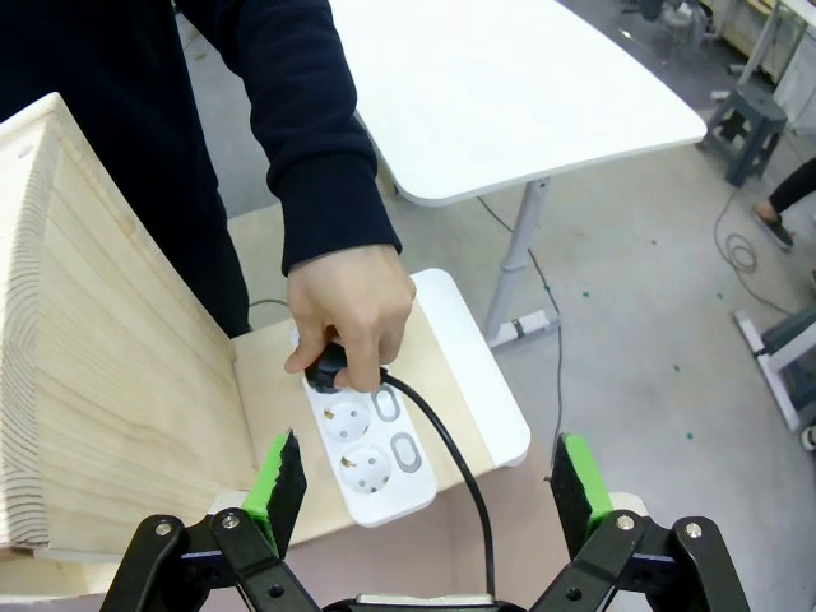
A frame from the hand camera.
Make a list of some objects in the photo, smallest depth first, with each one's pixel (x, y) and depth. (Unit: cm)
- wooden box: [124, 402], 17.8 cm
- white power strip: [384, 473], 32.4 cm
- white table: [435, 550], 37.9 cm
- white table: [460, 100], 68.6 cm
- gray plastic stool: [746, 128], 182.2 cm

